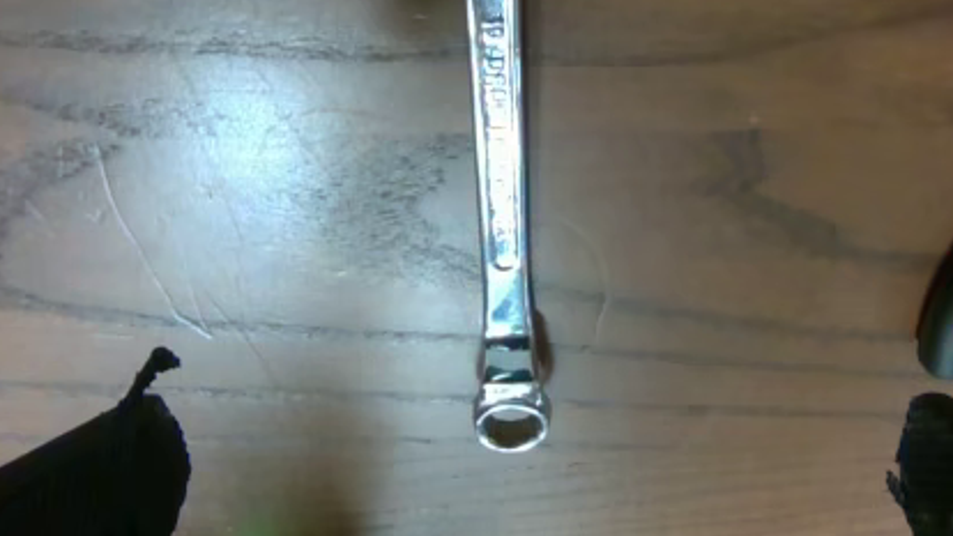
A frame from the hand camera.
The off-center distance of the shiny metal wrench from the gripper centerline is 5 millimeters to the left.
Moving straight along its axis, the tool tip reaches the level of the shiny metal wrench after 66 millimeters.
